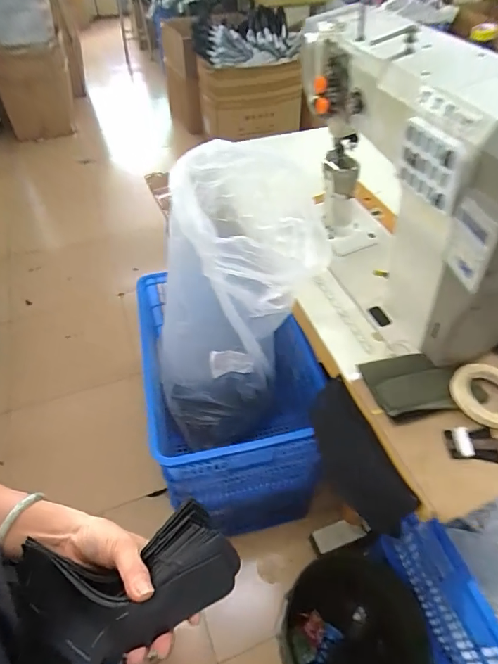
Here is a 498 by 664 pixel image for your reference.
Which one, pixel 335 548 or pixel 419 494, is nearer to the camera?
pixel 419 494

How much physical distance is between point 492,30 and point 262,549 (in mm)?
1278

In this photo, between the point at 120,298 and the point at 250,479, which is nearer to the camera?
the point at 250,479

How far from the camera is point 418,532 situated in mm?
814

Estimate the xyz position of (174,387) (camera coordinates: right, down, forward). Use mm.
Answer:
(-185, 137, 1011)

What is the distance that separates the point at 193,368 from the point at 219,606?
691mm

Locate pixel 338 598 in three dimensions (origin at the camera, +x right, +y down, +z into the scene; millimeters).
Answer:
(240, 713, 1088)

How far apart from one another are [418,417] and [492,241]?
0.30m

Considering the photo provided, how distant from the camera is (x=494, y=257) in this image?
476 mm

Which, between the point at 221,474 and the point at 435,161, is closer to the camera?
the point at 435,161

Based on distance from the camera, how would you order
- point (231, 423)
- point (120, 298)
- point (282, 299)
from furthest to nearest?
1. point (120, 298)
2. point (231, 423)
3. point (282, 299)

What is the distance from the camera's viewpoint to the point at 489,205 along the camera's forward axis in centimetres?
45.7

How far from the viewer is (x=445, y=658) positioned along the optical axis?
2.631ft

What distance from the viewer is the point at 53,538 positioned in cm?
35.7

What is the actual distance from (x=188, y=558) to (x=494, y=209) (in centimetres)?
46.8

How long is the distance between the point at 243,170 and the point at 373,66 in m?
0.29

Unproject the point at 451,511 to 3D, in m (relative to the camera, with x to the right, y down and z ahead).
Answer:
(0.277, 0.245, 0.555)

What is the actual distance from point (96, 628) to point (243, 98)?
282.5 cm

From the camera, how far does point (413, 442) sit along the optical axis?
0.63m

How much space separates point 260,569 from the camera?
1.17 m

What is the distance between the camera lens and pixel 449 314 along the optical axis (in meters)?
0.61

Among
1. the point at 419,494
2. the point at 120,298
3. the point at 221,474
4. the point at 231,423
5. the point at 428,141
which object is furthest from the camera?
the point at 120,298

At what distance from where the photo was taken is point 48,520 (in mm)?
370
